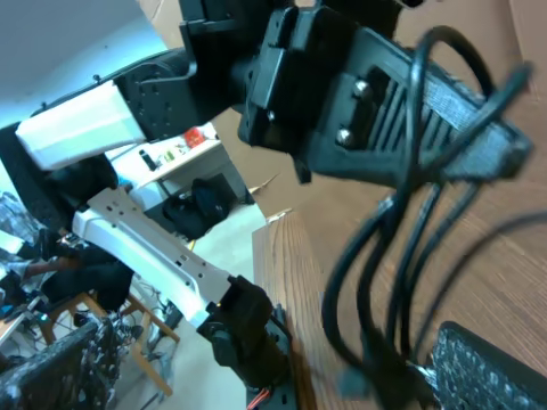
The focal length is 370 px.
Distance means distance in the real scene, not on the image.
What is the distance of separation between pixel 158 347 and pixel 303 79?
209.6 centimetres

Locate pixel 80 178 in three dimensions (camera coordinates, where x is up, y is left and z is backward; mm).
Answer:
(30, 218, -423)

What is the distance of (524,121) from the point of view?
80.1 cm

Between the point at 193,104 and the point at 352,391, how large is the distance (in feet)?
1.262

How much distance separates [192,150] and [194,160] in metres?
0.076

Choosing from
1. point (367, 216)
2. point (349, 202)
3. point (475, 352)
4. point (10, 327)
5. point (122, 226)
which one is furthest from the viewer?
point (10, 327)

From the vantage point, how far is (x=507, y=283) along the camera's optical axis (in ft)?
1.534

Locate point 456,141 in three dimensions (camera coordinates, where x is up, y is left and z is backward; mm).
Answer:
(22, -65, -128)

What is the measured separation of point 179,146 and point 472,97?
308.2 cm

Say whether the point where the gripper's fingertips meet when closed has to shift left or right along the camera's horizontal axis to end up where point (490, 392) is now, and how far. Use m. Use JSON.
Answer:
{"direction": "right", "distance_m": 0.039}

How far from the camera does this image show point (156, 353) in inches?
76.53

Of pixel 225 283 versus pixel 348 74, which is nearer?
pixel 348 74

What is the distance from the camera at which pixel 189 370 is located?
1.776m

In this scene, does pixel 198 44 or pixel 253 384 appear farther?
pixel 253 384

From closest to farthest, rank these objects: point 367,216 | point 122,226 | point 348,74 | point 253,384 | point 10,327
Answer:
point 348,74 < point 122,226 < point 253,384 < point 367,216 < point 10,327

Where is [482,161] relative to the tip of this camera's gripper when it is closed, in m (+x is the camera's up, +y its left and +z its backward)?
(0.049, -0.069, -0.029)

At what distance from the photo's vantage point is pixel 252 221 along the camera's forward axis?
273.0 centimetres

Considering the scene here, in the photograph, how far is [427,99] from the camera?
0.448 feet

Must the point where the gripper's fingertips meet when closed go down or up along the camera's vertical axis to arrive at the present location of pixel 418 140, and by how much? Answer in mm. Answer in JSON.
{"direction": "up", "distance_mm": 58}

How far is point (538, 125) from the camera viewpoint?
755 mm

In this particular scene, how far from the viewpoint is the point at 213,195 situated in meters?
2.935

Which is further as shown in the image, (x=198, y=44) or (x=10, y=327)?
(x=10, y=327)

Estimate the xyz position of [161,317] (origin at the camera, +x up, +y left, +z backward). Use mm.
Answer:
(-642, 641, -2137)

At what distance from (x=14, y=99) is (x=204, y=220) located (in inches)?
67.26

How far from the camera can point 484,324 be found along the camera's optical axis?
434 mm

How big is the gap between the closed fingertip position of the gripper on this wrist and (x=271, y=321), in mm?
515
